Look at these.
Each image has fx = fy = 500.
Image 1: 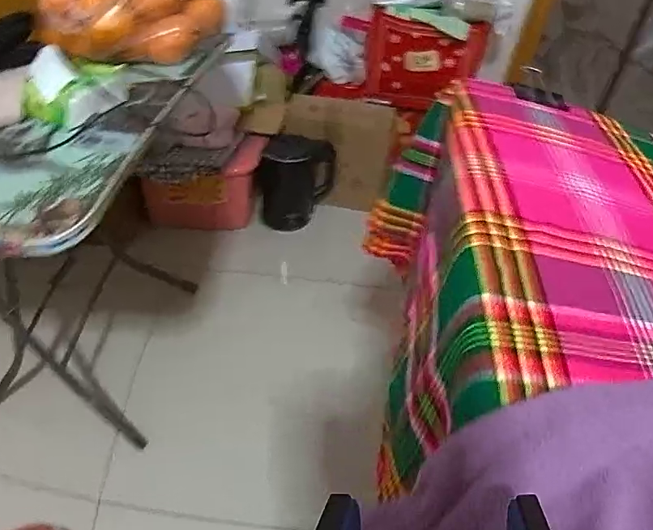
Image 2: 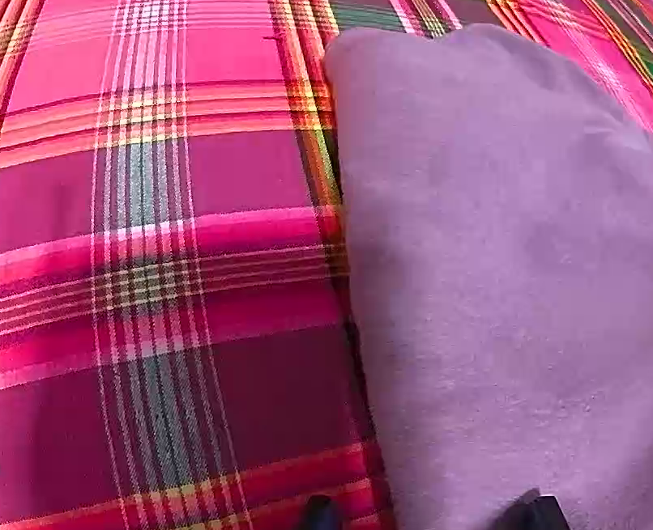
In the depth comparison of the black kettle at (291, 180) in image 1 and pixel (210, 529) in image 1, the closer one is pixel (210, 529) in image 1.
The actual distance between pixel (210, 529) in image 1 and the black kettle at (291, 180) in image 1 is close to 0.82 m.
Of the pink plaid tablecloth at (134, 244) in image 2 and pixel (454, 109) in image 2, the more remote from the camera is pixel (454, 109) in image 2.
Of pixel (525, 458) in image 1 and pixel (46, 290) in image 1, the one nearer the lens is pixel (525, 458) in image 1.
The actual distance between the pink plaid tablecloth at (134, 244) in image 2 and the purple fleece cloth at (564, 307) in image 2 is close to 0.14 m.
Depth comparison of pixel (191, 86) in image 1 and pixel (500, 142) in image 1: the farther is pixel (191, 86) in image 1.
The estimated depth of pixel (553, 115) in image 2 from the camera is 0.20 m.
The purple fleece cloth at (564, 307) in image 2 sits 0.15 m from the camera.
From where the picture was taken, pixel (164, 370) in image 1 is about 1.00 m away.
